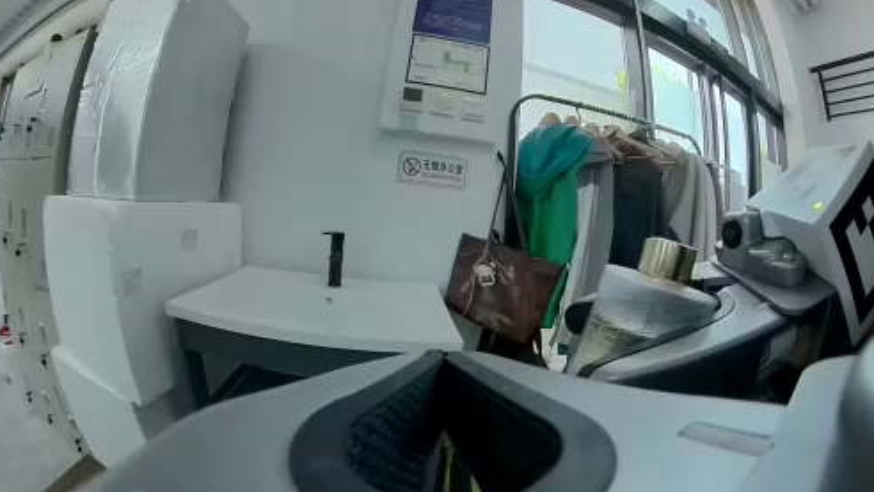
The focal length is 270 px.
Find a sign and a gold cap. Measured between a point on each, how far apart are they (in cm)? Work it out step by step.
Sign: pixel (439, 171), depth ≈ 95.5 cm
Gold cap: pixel (665, 258), depth ≈ 11.3 cm
Offset across the image ≈ 23.5 cm
Depth offset = 95.5 - 11.3 = 84.2 cm
Distance = √(offset across the image² + depth offset²) = √(23.5² + 84.2²) = 87.4 cm
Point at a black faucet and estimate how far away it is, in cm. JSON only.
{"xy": [336, 237], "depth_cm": 81.1}
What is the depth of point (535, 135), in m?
0.938
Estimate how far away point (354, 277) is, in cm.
92.5
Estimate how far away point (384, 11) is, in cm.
88.3
